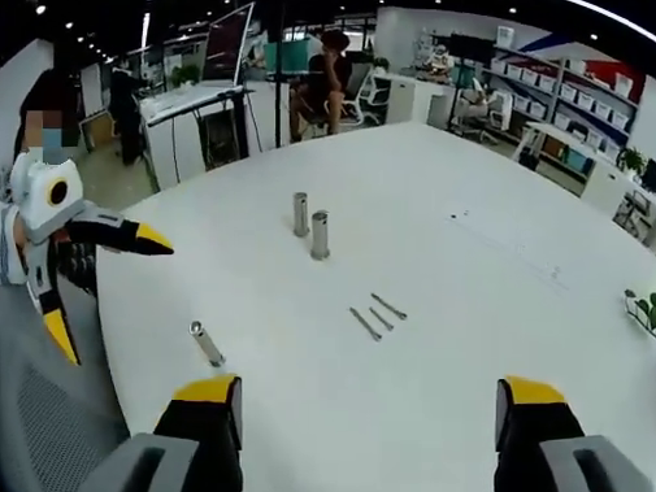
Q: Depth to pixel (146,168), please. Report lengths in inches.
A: 101 inches
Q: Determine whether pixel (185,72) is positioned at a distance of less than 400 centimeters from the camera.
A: yes
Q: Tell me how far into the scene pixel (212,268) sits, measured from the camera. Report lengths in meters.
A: 0.36 meters
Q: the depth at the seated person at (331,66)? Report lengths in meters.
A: 1.82 meters
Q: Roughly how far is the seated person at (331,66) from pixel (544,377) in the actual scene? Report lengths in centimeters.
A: 225 centimeters
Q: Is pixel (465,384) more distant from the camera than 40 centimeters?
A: no
